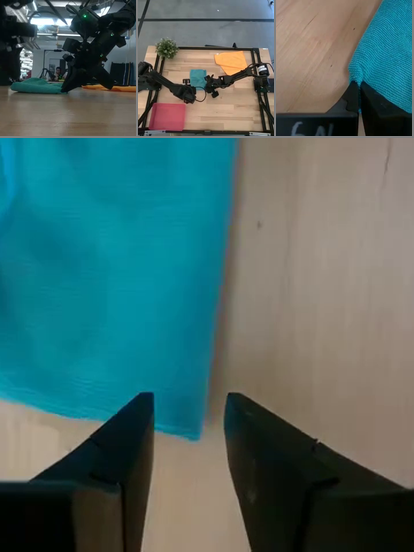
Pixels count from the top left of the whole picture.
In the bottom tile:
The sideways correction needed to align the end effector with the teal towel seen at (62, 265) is 5.2 cm left.
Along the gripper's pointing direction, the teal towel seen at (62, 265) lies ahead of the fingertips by 6.8 cm.
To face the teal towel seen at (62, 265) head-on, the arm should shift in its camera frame up.
